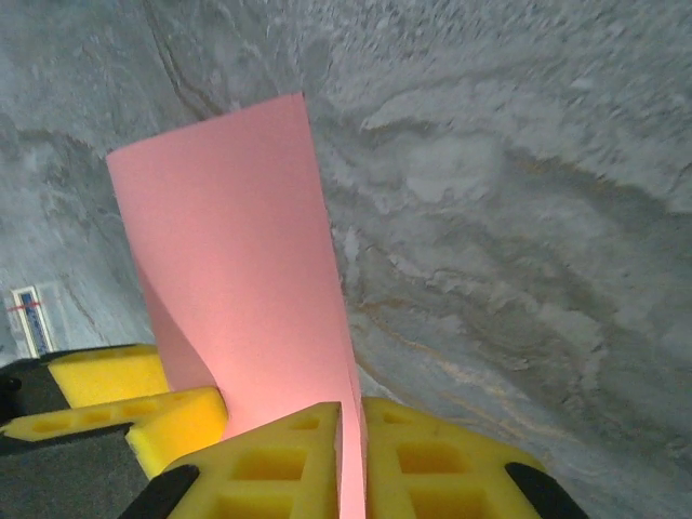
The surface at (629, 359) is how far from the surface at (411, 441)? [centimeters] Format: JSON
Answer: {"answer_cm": 5}
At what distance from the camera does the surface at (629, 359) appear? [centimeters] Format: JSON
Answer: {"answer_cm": 8}
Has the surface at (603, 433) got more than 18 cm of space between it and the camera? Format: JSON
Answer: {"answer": false}
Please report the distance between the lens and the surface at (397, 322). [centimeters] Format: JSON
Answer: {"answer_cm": 12}
